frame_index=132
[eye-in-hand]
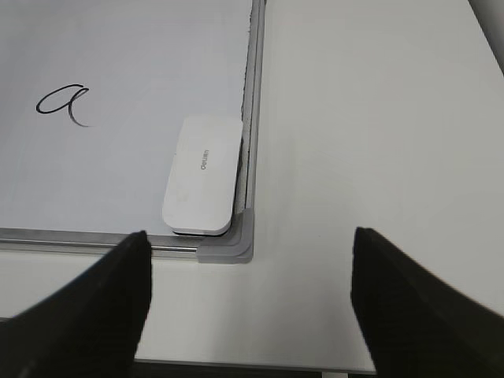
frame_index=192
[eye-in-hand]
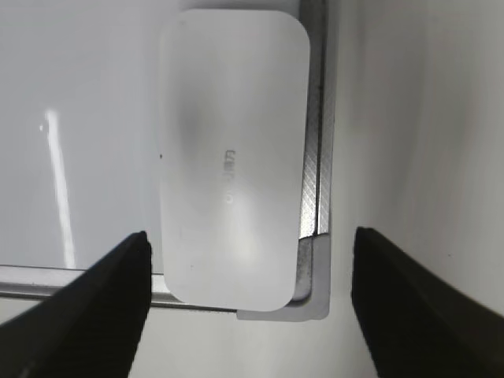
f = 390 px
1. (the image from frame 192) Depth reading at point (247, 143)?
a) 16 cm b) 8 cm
a) 16 cm
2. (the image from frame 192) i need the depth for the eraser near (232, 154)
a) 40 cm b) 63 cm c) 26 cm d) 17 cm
d) 17 cm
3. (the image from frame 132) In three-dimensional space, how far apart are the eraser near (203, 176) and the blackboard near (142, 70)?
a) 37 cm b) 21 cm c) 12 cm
b) 21 cm
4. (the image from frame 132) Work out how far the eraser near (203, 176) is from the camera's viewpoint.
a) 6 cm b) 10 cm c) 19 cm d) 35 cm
d) 35 cm
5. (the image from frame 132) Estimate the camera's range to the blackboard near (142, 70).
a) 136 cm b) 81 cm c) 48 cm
c) 48 cm
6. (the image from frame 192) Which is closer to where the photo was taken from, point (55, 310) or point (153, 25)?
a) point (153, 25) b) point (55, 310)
b) point (55, 310)
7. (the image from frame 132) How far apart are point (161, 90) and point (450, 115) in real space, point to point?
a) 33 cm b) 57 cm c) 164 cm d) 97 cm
a) 33 cm
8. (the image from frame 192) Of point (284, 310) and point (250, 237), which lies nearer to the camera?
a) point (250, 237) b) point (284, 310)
a) point (250, 237)
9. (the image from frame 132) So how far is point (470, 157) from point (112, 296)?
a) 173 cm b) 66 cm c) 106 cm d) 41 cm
d) 41 cm
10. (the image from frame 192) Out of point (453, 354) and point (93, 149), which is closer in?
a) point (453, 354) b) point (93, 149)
a) point (453, 354)
